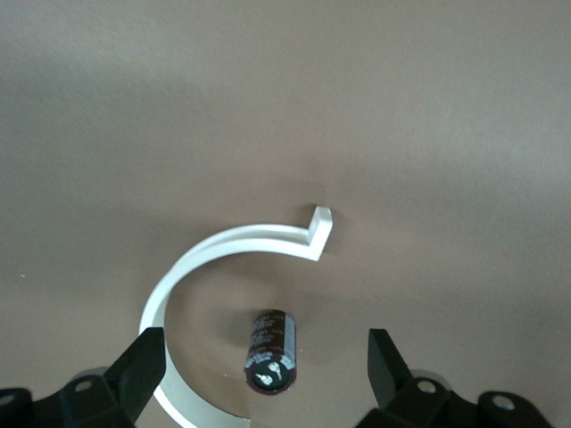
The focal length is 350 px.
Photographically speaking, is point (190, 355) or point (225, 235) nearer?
point (225, 235)

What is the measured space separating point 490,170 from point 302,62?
12.7 cm

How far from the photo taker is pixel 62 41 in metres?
0.19

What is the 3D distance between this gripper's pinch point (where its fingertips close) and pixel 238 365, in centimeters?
9.4

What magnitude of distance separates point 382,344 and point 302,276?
9.5 cm

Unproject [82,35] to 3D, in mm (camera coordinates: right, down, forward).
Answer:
(-113, -100, 188)

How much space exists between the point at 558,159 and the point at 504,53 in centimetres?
7.0

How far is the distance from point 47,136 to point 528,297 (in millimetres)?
318

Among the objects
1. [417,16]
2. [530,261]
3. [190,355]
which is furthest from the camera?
[190,355]

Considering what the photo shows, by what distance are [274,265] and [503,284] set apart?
0.492ft

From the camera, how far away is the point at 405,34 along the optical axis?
0.607 ft

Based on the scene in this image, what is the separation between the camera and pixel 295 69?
19.1 centimetres

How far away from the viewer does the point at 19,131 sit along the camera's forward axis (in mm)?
203

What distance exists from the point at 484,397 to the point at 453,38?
175mm

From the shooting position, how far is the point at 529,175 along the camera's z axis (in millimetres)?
204

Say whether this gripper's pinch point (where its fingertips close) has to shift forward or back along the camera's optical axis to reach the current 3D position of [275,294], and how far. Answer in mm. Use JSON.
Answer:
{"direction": "forward", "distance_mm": 64}

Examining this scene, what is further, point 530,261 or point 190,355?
point 190,355

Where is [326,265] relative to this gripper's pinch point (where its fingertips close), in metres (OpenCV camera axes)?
(0.035, -0.032, 0.058)

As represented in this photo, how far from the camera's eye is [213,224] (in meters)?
0.22

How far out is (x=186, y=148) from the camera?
0.668ft

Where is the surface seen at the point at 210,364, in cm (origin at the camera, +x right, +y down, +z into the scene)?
(-5.5, 10.4, 24.4)

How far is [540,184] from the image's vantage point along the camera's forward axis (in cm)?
20.5

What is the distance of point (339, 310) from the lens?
23.1 centimetres

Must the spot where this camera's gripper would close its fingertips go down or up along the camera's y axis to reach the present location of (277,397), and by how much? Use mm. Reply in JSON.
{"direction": "down", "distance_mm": 69}

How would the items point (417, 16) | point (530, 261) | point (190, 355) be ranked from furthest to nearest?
point (190, 355) > point (530, 261) > point (417, 16)

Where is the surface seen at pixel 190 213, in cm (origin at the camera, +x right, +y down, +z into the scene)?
(-6.1, -0.3, 21.4)

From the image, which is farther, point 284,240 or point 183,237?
point 183,237
